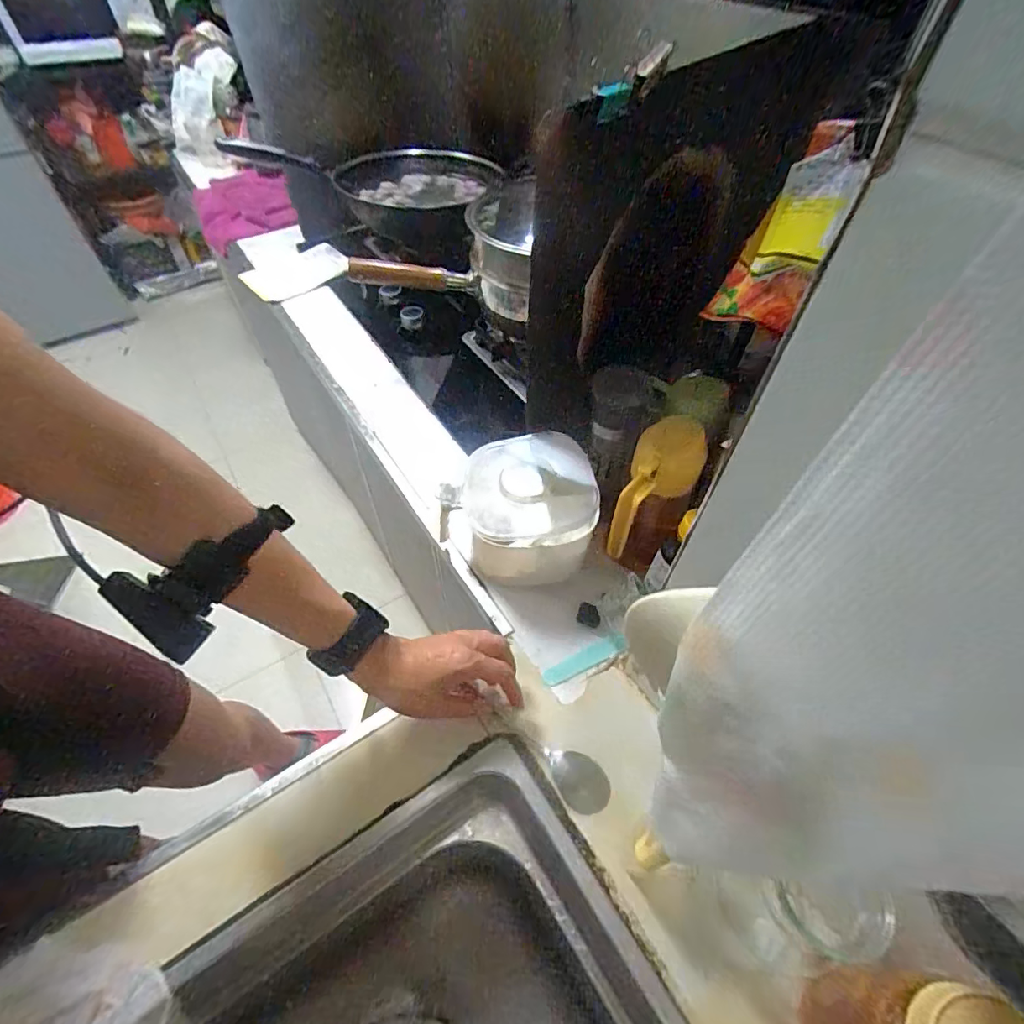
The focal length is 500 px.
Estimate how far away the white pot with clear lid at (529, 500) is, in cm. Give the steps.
Edge pixels: (441, 509), (600, 509)
Physical size: about 17.6 cm
Apparent size = 600 - 441 = 159 px
Depth = focal length * physical size / apparent size = 500 * 17.6 / 159 = 55.3 cm
